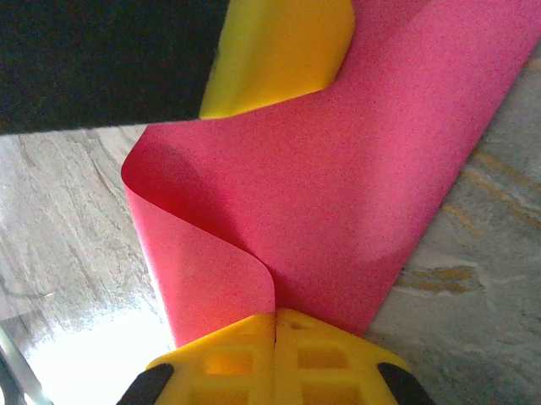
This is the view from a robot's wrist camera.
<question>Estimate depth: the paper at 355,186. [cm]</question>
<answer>about 7.6 cm</answer>
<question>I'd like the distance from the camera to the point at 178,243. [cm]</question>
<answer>about 11.4 cm</answer>
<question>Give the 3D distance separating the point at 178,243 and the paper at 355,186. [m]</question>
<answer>about 0.067 m</answer>
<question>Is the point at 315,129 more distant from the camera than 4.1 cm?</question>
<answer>yes</answer>
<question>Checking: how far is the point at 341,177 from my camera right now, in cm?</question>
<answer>about 7.7 cm</answer>
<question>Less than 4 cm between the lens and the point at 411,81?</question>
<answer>no</answer>
